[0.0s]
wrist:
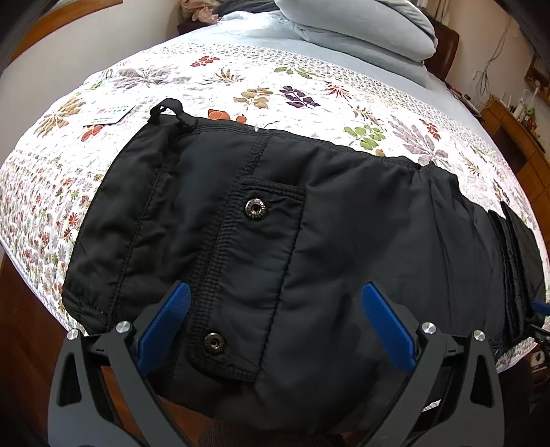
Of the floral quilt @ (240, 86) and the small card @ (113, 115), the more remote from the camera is the floral quilt.
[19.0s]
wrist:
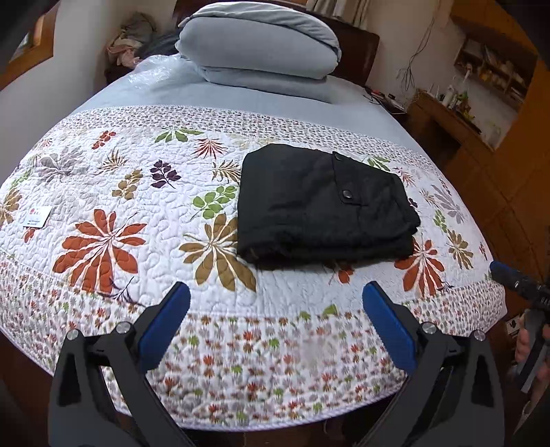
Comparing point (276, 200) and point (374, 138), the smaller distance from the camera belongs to point (276, 200).
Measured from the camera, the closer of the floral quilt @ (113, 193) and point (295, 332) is point (295, 332).
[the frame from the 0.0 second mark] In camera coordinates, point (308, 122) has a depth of 27.0 centimetres.
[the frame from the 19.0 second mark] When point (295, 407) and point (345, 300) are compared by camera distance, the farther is point (345, 300).
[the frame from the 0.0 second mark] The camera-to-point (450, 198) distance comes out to 16.7 centimetres.
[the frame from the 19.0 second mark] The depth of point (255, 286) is 28.2 centimetres.
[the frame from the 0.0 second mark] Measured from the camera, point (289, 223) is 12.6 centimetres away.
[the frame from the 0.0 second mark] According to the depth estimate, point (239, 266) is 11.6 centimetres from the camera.
